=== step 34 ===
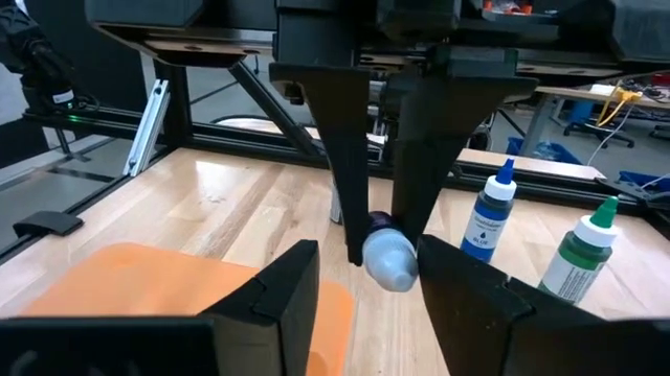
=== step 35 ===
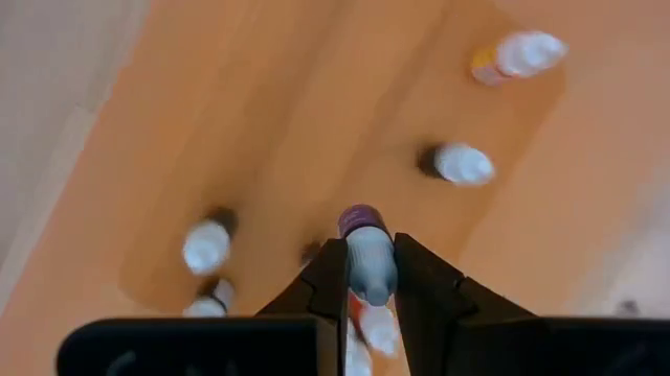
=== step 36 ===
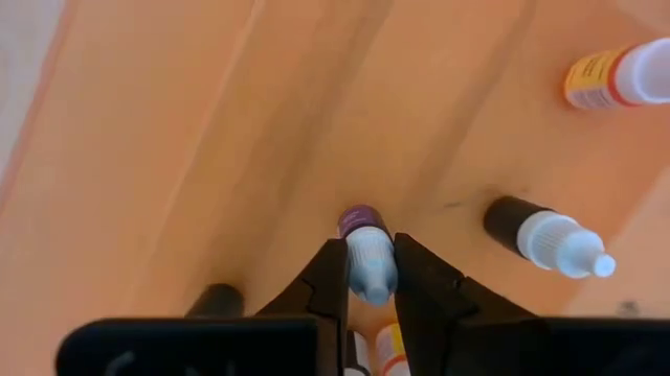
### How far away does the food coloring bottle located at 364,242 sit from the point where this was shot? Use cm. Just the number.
9.3

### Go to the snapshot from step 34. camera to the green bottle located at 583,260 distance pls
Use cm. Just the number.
27.7

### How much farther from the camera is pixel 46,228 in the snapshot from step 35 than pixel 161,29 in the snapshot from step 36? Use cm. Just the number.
4.8

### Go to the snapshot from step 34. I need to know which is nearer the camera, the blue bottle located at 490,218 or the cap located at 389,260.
cap

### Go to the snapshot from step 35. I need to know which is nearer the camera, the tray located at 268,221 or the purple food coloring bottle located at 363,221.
purple food coloring bottle

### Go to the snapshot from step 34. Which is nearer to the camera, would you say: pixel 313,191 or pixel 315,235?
pixel 315,235

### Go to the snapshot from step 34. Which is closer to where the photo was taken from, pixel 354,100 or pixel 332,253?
pixel 354,100

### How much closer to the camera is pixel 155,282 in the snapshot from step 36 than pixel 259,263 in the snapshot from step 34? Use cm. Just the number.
20.4

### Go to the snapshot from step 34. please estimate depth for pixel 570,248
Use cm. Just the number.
28.4

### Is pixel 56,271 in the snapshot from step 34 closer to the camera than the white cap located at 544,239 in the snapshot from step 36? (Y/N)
N

